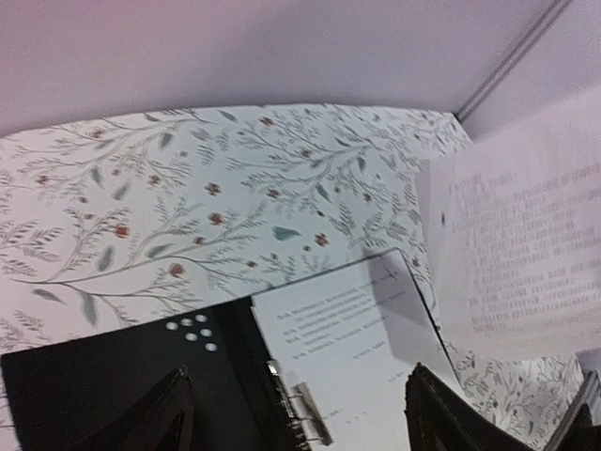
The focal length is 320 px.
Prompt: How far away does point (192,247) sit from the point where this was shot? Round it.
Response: Approximately 32cm

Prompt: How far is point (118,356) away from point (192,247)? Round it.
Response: Approximately 14cm

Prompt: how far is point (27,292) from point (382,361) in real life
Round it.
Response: Approximately 39cm

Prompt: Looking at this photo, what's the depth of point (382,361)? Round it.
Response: Approximately 33cm

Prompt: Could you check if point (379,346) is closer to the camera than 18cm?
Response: No

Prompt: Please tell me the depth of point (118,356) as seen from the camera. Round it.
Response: Approximately 25cm

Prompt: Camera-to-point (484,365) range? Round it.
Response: Approximately 38cm

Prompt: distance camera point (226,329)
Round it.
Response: Approximately 29cm

